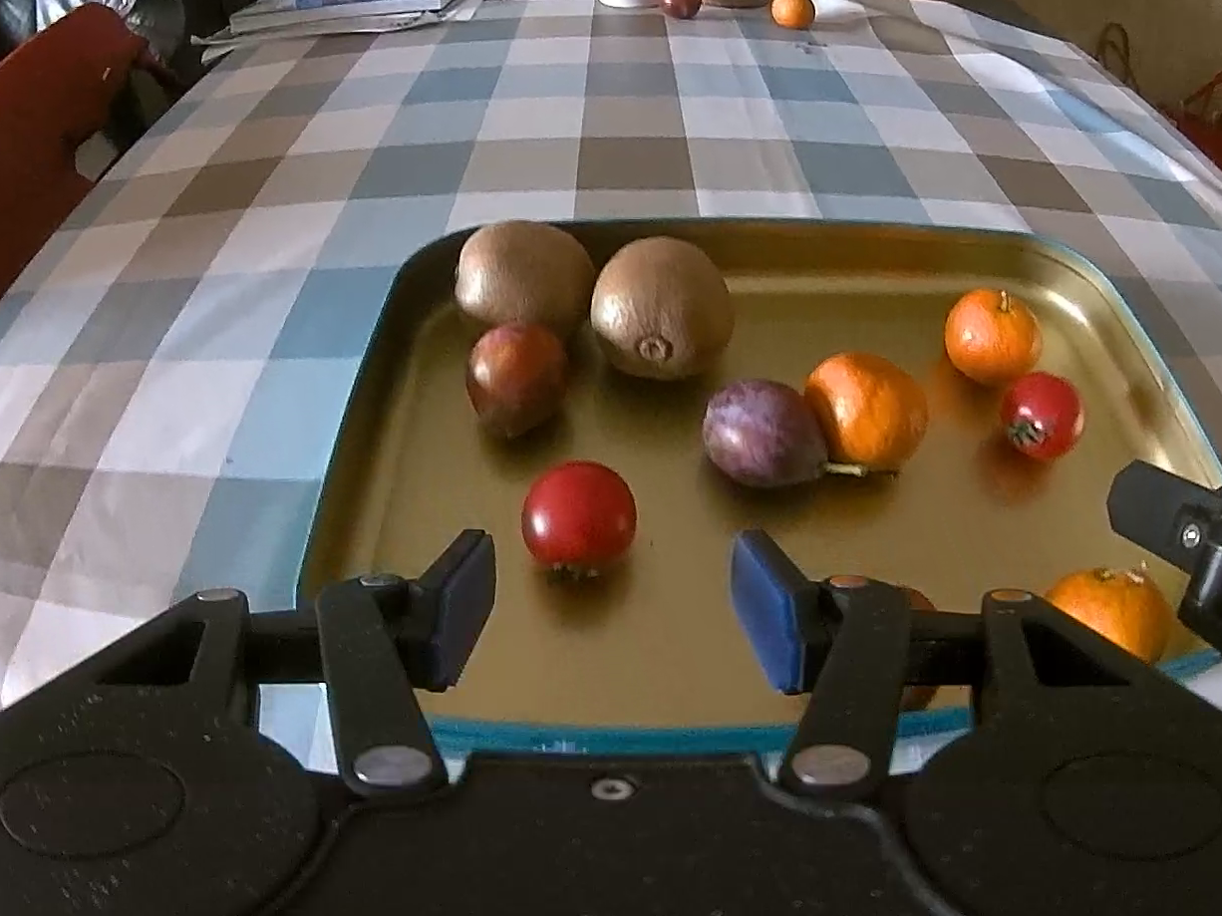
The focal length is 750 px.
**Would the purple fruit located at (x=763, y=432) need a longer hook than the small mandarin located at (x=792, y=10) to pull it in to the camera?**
no

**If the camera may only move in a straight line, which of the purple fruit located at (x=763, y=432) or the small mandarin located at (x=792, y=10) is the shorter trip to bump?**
the purple fruit

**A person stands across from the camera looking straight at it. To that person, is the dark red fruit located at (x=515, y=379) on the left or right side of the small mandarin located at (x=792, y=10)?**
right

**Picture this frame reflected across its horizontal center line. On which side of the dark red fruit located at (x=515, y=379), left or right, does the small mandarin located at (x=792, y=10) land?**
right

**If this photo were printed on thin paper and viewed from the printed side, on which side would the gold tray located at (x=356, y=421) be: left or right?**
left

